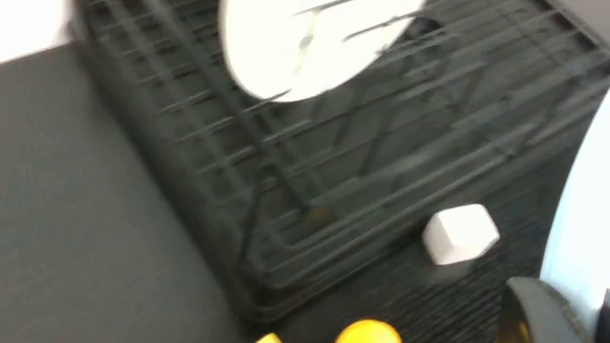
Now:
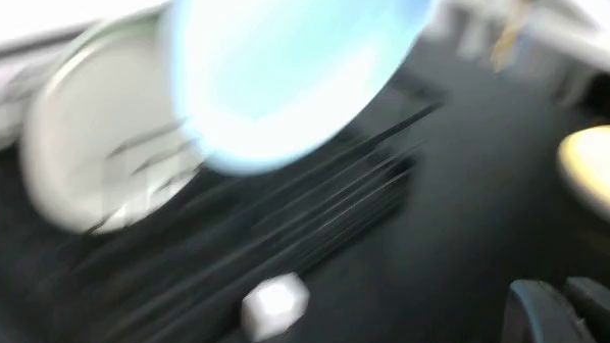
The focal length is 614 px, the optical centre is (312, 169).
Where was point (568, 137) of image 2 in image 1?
out of view
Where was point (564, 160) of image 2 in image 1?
out of view
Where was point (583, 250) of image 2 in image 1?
out of view
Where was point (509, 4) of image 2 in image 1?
out of view
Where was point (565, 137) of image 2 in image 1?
out of view
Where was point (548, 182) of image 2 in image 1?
out of view
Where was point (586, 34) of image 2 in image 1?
out of view
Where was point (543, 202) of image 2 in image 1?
out of view
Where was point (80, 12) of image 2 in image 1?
out of view
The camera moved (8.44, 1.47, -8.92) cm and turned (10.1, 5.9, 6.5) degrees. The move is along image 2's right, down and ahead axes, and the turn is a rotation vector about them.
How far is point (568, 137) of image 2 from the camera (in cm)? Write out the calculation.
In image 1: out of view, so can't triangulate
Estimated depth ≈ 82.3 cm
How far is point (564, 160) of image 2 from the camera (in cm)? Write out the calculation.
In image 1: out of view, so can't triangulate
Estimated depth ≈ 76.8 cm
